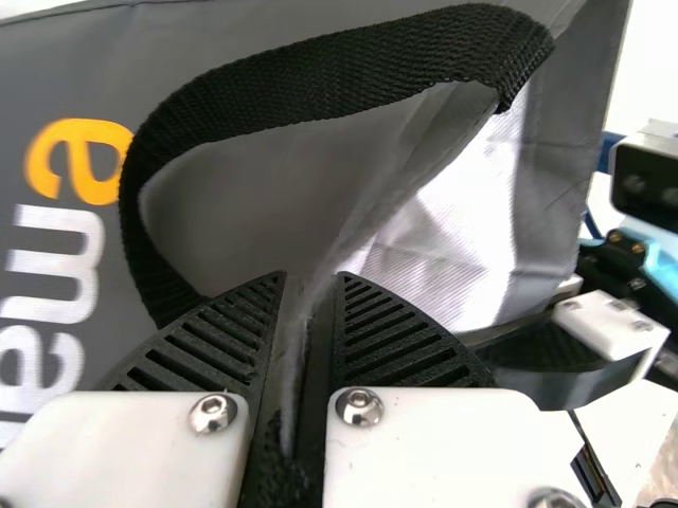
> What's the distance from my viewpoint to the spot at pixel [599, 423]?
587 mm
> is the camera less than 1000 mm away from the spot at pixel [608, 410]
yes
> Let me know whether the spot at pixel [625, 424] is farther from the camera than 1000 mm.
no
